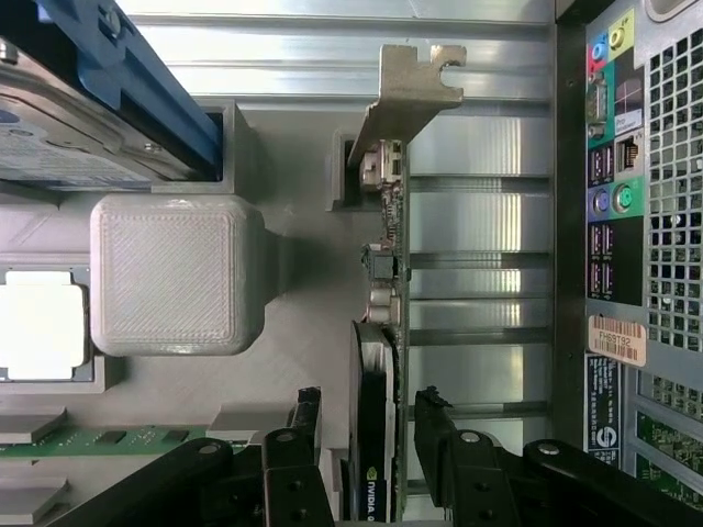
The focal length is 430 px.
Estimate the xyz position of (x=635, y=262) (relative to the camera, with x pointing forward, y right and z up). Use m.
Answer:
(0.176, 0.117, 0.002)

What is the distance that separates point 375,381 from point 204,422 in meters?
0.119

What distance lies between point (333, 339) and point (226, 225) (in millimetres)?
151

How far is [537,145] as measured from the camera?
223mm

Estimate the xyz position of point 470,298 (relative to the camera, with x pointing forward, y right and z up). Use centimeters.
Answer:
(22.5, 6.3, -1.5)

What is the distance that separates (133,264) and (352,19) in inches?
7.66

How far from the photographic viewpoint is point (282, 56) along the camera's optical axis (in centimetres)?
21.6

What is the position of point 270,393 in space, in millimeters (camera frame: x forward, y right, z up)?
(217, -40, -63)

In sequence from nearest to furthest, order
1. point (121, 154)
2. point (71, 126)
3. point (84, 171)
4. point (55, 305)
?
point (71, 126) < point (121, 154) < point (84, 171) < point (55, 305)

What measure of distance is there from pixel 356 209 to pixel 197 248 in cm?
14.2

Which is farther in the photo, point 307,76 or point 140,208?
point 307,76

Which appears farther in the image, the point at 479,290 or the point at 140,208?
the point at 479,290

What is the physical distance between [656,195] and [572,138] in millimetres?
55

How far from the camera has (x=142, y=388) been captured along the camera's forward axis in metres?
0.212

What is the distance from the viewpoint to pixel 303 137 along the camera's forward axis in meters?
0.214

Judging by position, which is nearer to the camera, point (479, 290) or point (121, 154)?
point (121, 154)

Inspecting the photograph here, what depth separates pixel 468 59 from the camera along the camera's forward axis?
8.68 inches

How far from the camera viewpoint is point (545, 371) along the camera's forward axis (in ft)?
0.737

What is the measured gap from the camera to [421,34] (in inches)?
8.61

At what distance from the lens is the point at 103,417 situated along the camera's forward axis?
8.33 inches

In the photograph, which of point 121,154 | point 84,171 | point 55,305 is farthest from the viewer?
point 55,305

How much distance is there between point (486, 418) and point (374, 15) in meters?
0.216

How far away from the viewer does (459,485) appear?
8.2 centimetres
